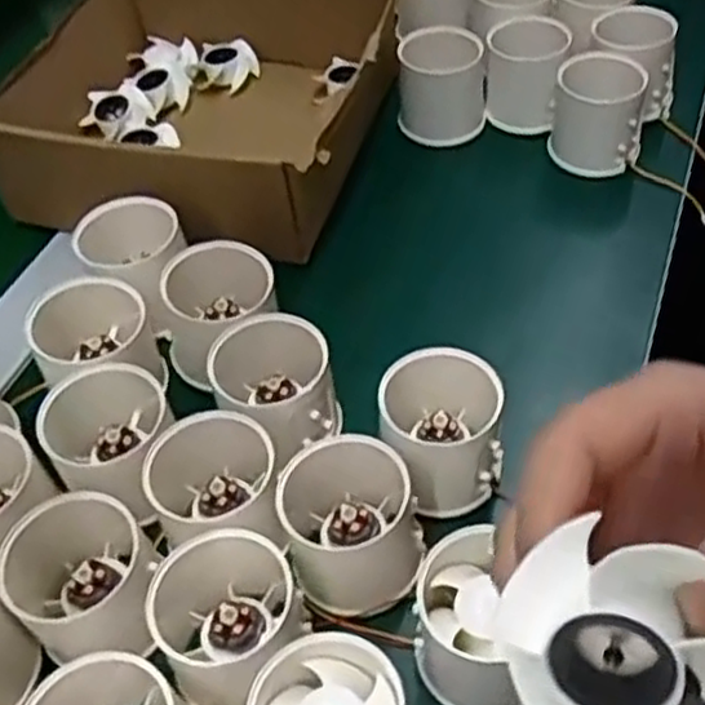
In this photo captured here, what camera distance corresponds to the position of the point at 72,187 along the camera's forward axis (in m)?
0.50

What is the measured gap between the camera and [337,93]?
22.97 inches

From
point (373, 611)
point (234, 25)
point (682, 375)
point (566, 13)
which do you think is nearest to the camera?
point (682, 375)

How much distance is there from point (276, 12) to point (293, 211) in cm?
19.6

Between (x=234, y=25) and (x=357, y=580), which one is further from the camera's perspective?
(x=234, y=25)

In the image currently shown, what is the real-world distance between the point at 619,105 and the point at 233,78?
26.2 cm

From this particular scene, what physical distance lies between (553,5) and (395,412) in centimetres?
31.4

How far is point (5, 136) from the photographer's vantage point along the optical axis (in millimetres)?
483

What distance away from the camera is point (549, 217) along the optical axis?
552mm

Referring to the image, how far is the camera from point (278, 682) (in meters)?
0.33

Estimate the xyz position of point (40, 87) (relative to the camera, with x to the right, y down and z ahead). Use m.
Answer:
(-0.187, -0.160, 0.564)

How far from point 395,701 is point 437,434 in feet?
0.38

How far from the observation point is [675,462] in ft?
0.67

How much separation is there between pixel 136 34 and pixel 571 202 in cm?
31.8

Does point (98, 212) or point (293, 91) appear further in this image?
point (293, 91)

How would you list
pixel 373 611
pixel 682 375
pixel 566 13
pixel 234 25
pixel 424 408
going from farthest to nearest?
pixel 234 25
pixel 566 13
pixel 424 408
pixel 373 611
pixel 682 375

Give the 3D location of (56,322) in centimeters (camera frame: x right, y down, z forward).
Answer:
(-13.9, -1.4, 44.2)

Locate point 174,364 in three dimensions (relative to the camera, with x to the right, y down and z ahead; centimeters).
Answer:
(-8.6, 0.6, 44.9)

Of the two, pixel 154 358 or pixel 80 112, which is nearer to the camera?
pixel 154 358

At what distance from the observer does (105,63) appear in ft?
2.01

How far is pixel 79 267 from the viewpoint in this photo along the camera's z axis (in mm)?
445

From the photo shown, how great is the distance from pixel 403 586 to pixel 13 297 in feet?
0.77

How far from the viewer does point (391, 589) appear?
0.36 metres
